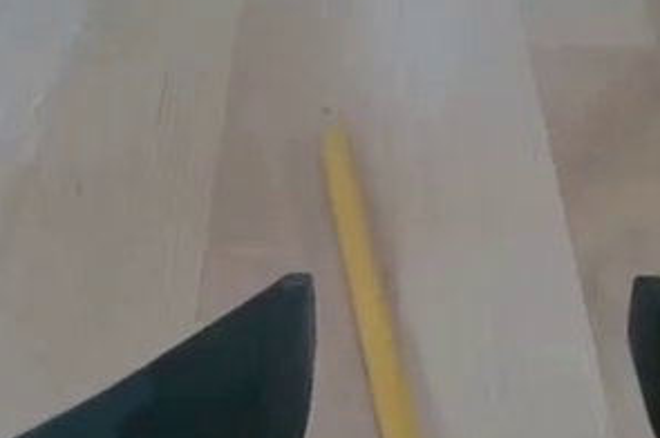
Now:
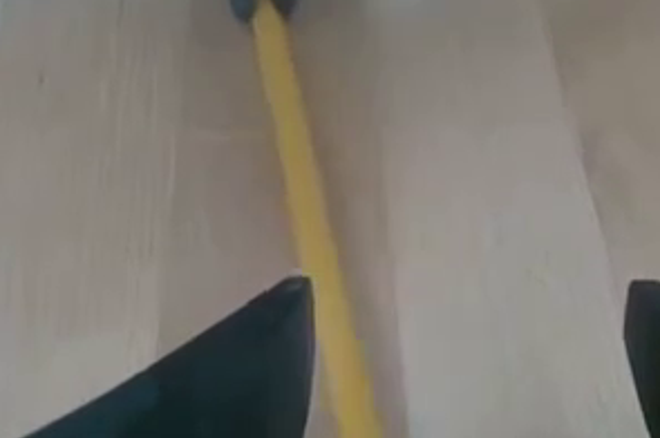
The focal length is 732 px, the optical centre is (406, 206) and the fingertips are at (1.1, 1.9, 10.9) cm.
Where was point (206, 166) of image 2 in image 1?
[231, 277]
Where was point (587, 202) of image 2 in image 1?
[585, 325]
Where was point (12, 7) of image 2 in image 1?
[56, 119]
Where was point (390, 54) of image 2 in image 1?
[405, 177]
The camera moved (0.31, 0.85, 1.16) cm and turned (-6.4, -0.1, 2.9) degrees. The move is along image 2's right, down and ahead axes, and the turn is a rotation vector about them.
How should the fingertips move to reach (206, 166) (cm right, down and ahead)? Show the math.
Same point in image 1: (231, 277)
Lens distortion: small
Corrected for the turn = (231, 277) rotated by (6.4, 0.1, -2.9) degrees = (235, 204)
Shift in y = 204 - 166 = 38 px
Pixels from centre = 204 - 206 = -2 px
Depth = (focal length · move down - pixels from centre · move ahead) / shift = (732 · 0.85 - (-2) · 1.16) / 38 = (622.2 - (-2.32)) / 38 = 624.52 / 38 = 16.4 cm
Right of the camera = (x - centre x) · depth / focal length = (206 - 406) · 16.4 / 732 = -4.5 cm
Down from the camera = (y - centre y) · depth / focal length = (166 - 206) · 16.4 / 732 = -0.9 cm
Offset = (right, down, depth) - fingertips = (-4.5, -0.9, 16.4) - (1.1, 1.9, 10.9) = (-5.6, -2.8, 5.5) cm
Between the fingers? no
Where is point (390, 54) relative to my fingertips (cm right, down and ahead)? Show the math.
Same point in image 1: (405, 177)
Lens distortion: small
Corrected for the turn = (405, 177) rotated by (6.4, 0.1, -2.9) degrees = (403, 94)
Shift in y = 94 - 54 = 40 px
Pixels from centre = 94 - 206 = -112 px
Depth = (focal length · move down - pixels from centre · move ahead) / shift = (732 · 0.85 - (-112) · 1.16) / 40 = (622.2 - (-129.92)) / 40 = 752.12 / 40 = 18.8 cm
Right of the camera = (x - centre x) · depth / focal length = (390 - 406) · 18.8 / 732 = -0.4 cm
Down from the camera = (y - centre y) · depth / focal length = (54 - 206) · 18.8 / 732 = -3.9 cm
Offset = (right, down, depth) - fingertips = (-0.4, -3.9, 18.8) - (1.1, 1.9, 10.9) = (-1.5, -5.8, 7.9) cm
Between the fingers? no
